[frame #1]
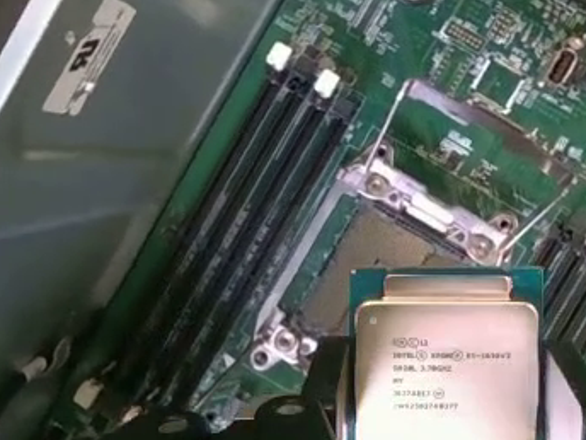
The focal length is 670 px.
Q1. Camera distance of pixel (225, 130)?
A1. 0.268 m

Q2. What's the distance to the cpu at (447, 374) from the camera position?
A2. 0.140 m

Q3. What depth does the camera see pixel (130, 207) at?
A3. 0.251 m

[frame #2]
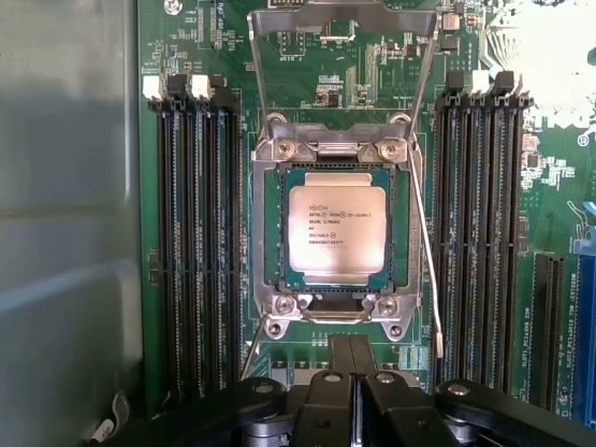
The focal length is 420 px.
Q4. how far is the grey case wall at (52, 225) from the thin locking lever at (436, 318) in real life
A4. 0.157 m

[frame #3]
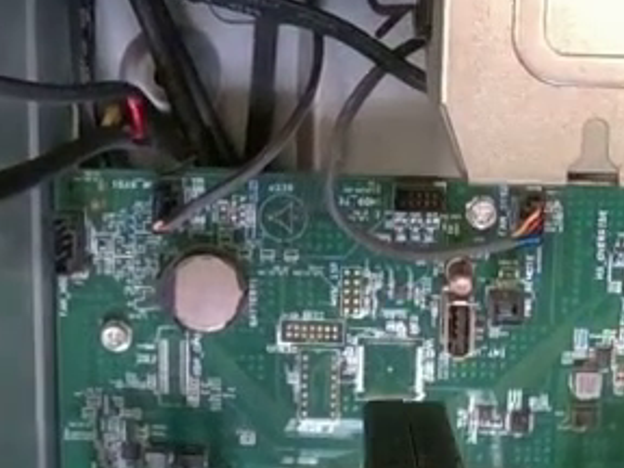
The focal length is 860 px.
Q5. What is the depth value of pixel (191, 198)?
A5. 0.220 m

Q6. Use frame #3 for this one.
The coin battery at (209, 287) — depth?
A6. 0.218 m

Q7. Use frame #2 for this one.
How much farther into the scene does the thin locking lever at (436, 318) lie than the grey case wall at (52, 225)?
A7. 0.049 m

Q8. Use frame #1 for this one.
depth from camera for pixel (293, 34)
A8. 0.260 m

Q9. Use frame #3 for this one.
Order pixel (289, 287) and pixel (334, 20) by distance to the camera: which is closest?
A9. pixel (334, 20)

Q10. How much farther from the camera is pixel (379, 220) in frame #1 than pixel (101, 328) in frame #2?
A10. 0.080 m

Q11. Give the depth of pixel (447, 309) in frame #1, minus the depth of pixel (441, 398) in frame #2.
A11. 0.042 m

